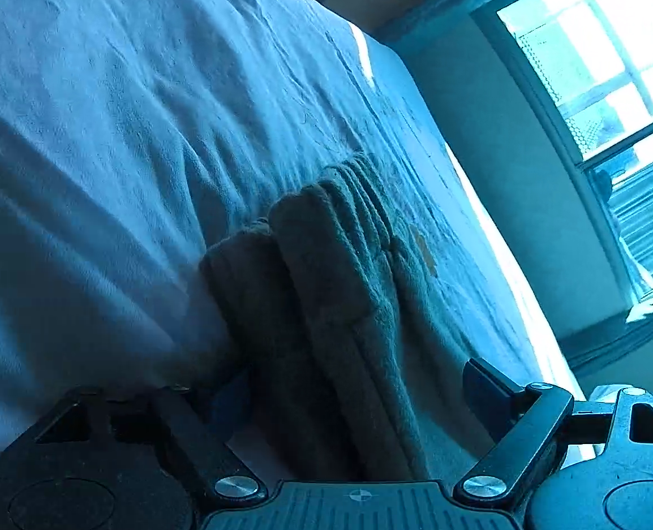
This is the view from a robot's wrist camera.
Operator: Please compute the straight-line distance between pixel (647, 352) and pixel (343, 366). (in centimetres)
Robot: approximately 226.6 centimeters
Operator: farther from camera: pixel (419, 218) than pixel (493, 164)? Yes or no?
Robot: no
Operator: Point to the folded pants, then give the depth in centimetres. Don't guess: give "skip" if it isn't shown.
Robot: (327, 280), 12.0 centimeters
